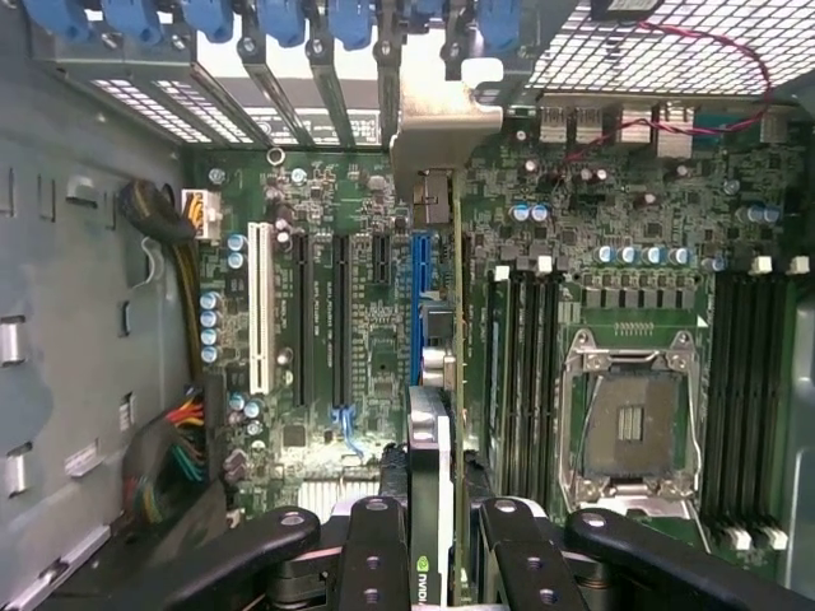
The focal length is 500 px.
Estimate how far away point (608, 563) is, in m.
0.094
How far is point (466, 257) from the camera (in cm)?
25.8
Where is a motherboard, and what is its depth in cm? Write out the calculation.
Location: (629, 276)
Edges: (203, 334), (783, 349)
Size in pixels = √((783 − 203)² + (349 − 334)²) = 580 px
True size ≈ 30.8 cm
Depth = focal length × true size / size in pixels = 500 × 30.8 / 580 = 26.6 cm
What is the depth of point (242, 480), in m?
0.269
